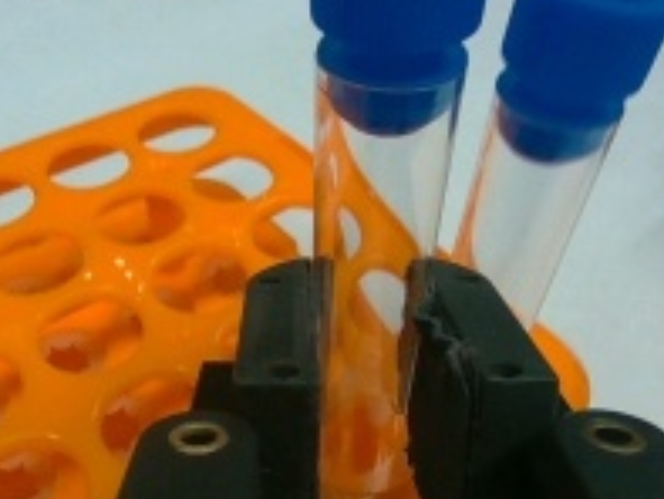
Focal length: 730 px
From the lens, the blue-capped test tube at column 389, row 150 is about 3in away.
From the lens, pixel column 28, row 298 is about 5in away.
From the lens, pixel column 210, row 230 is about 6in away.
From the lens, pixel column 631, row 234 is about 9in away.
From the lens, pixel column 193, row 116 is about 7in away.
From the lens, pixel column 298, row 150 is about 7in away.
